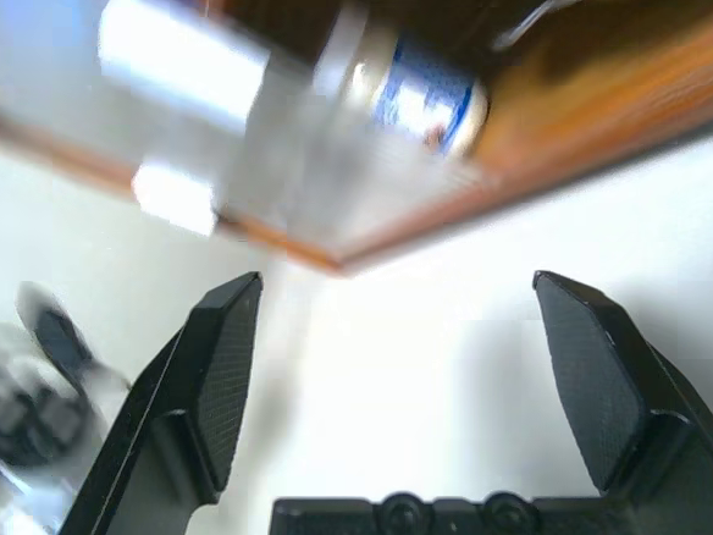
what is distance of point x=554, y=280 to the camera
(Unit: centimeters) About 10.3 cm
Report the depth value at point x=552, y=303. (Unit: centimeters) About 10.3 cm
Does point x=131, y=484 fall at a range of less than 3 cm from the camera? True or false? False
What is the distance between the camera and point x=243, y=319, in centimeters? About 9.4 cm
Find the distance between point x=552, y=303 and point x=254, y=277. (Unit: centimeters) About 6.5 cm
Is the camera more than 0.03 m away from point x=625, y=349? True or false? True
